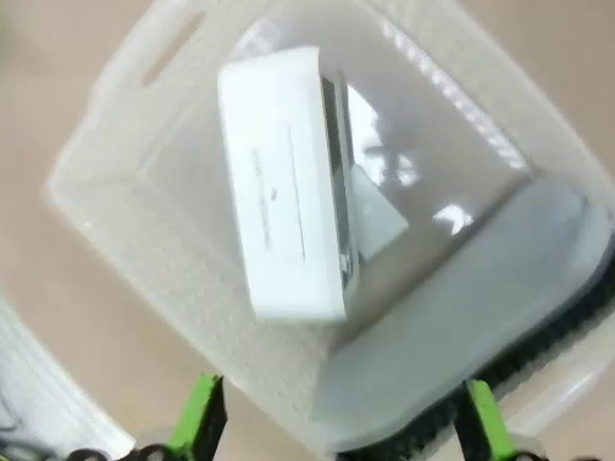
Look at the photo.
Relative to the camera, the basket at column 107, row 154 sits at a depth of 9.7in.
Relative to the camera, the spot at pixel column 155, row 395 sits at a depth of 13.1in.
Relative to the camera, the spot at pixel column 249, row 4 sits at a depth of 9.2in.
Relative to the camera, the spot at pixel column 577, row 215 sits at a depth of 7.2in.
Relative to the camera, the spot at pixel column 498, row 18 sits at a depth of 9.2in.
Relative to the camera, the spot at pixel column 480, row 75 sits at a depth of 8.0in.
